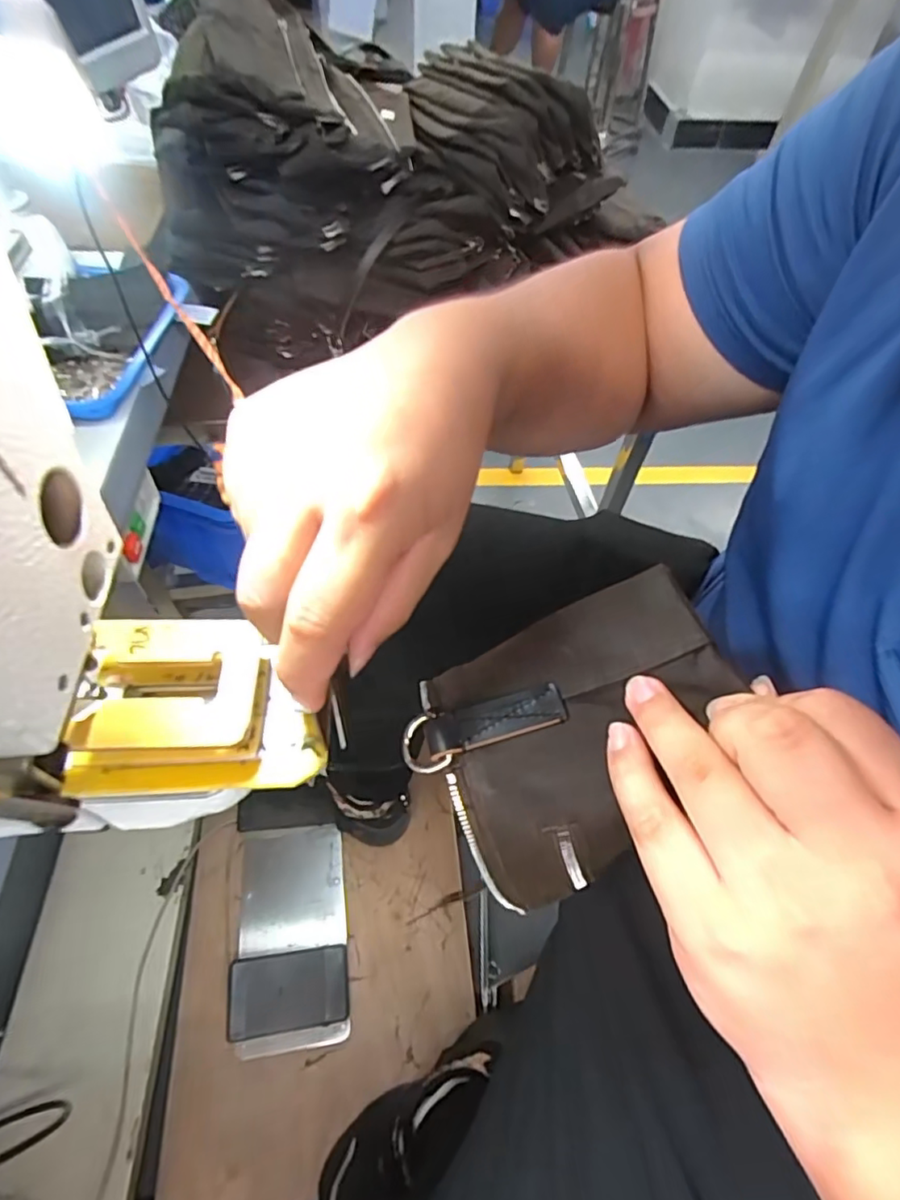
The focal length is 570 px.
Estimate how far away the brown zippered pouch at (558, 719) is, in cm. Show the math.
Opposite edges: (454, 814), (715, 645)
Real size: about 12.7 cm
Size in pixels = sqrt((715 - 454)^2 + (814 - 645)^2) = 311 px
Distance from the camera = focal length * real size / size in pixels = 570 * 12.7 / 311 = 23.3 cm
